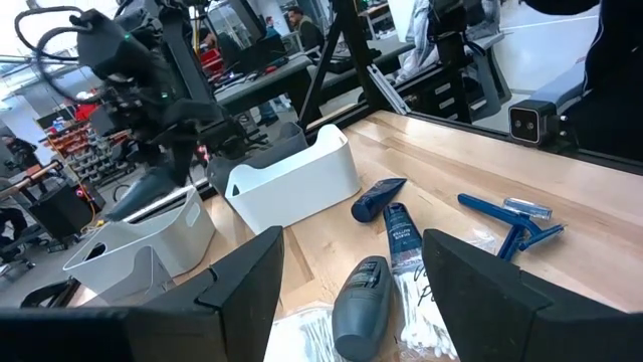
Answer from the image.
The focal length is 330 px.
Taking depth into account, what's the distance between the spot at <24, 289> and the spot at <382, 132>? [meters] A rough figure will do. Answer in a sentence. The 3D distance between the spot at <24, 289> and the spot at <382, 132> comes to 3.27 m.
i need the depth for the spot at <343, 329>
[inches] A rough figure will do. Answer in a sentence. From the lens, the spot at <343, 329> is about 9 in away.
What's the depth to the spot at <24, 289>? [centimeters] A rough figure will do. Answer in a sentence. The spot at <24, 289> appears at a camera distance of 254 cm.
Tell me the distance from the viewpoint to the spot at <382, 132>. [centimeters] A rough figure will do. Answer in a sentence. Looking through the camera, the spot at <382, 132> is about 59 cm away.
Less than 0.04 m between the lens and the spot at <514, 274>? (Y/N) N
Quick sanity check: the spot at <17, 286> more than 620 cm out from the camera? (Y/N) N
